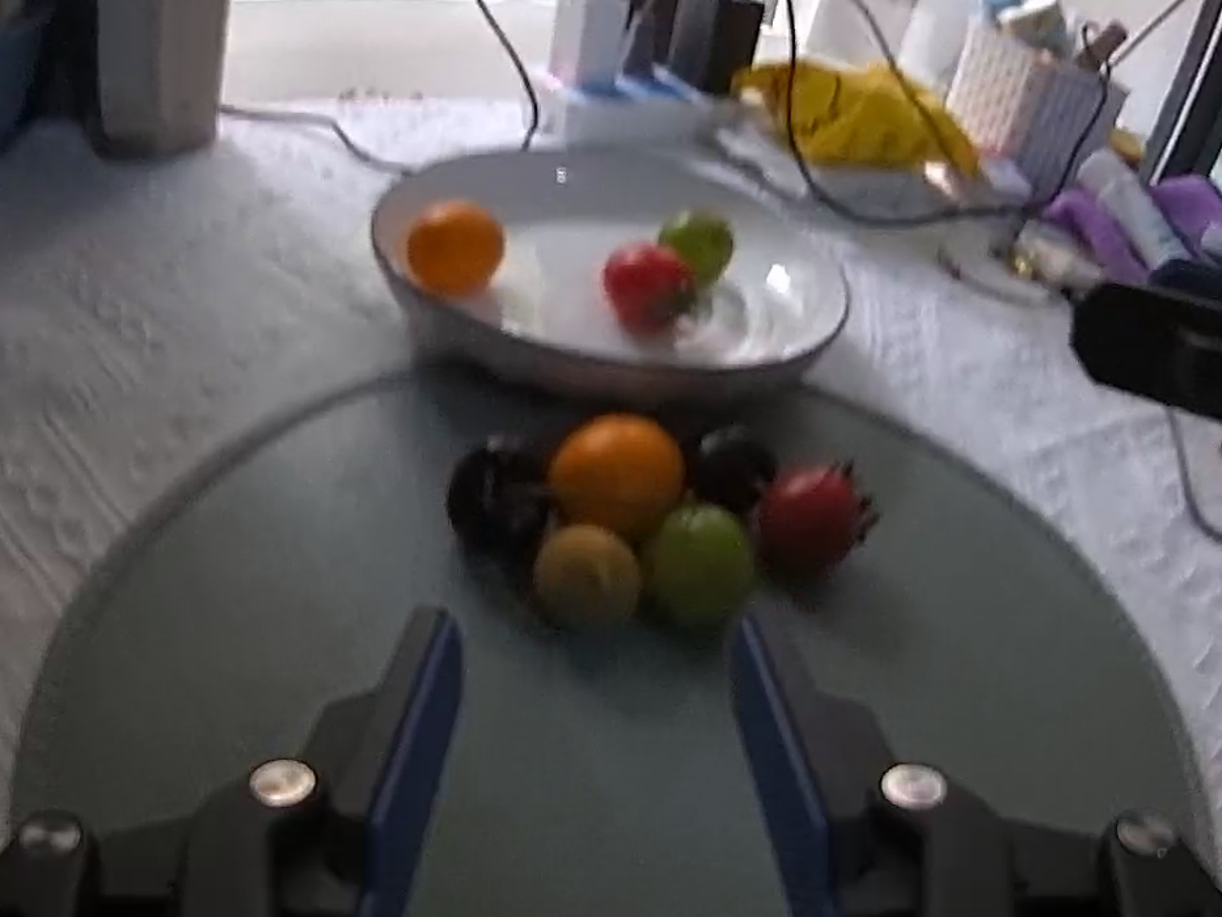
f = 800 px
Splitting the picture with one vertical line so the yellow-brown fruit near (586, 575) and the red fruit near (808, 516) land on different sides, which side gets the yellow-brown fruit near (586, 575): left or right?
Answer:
left
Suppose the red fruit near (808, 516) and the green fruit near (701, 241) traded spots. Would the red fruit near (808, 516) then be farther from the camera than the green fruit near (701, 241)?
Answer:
yes
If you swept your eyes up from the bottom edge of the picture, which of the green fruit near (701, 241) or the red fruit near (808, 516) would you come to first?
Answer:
the red fruit
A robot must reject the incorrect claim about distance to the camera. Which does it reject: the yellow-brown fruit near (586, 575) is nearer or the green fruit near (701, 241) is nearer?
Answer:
the green fruit is nearer
